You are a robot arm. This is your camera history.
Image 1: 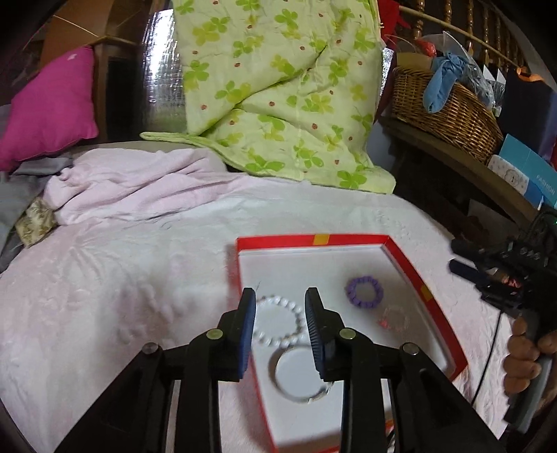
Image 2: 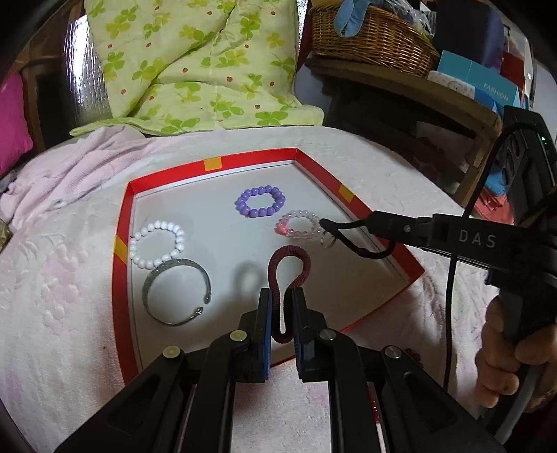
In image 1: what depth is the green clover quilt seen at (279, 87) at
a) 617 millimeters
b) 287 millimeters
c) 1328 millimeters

a

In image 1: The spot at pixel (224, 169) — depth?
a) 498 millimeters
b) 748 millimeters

a

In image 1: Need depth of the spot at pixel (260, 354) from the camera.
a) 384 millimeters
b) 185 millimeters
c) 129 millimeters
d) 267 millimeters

b

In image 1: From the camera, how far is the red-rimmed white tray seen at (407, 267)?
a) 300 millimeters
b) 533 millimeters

a

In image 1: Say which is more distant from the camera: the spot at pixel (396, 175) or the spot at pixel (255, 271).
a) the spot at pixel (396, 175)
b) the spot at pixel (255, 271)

a

